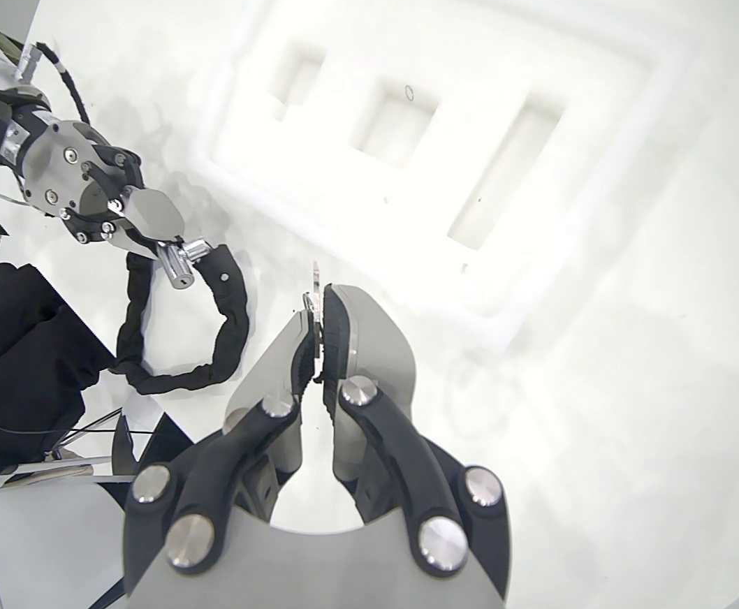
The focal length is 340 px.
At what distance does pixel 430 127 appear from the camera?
0.750 feet

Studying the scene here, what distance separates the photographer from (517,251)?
0.219 metres

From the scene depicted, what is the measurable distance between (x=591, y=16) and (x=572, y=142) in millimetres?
75

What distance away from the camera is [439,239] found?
23.3 cm

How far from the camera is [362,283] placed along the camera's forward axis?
286 millimetres

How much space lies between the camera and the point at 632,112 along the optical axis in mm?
194

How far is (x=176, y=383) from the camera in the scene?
0.328 m

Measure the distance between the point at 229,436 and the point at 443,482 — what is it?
0.048m

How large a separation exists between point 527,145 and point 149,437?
2.763ft

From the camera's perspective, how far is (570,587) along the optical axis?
25.3cm

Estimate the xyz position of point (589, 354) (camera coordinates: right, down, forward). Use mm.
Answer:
(152, 35, 243)

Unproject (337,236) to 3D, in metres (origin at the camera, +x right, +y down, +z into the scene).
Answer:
(-0.027, -0.051, 0.251)

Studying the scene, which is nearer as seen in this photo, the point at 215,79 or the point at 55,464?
the point at 215,79

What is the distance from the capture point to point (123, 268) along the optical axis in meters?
0.371

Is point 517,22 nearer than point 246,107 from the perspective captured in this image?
Yes

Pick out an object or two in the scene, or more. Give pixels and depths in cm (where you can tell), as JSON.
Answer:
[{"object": "chain", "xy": [227, 334]}, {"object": "chrome lock", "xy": [178, 266], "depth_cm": 26.1}, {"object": "key", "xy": [316, 280]}]

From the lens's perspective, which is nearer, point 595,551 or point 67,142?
point 67,142

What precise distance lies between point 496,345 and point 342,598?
191mm
